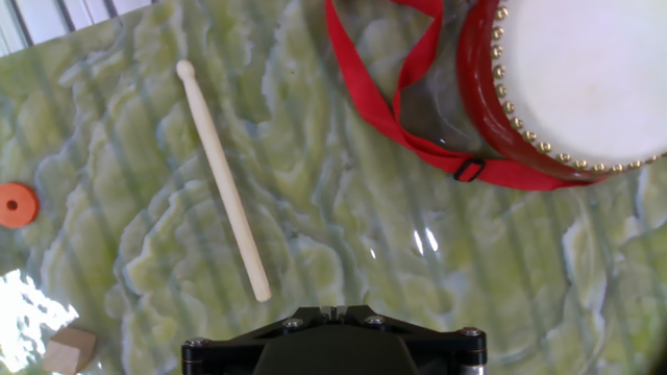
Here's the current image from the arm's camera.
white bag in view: No
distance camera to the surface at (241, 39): 41.9cm
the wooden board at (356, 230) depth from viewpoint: Can't see any wooden board
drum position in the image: (568, 84)
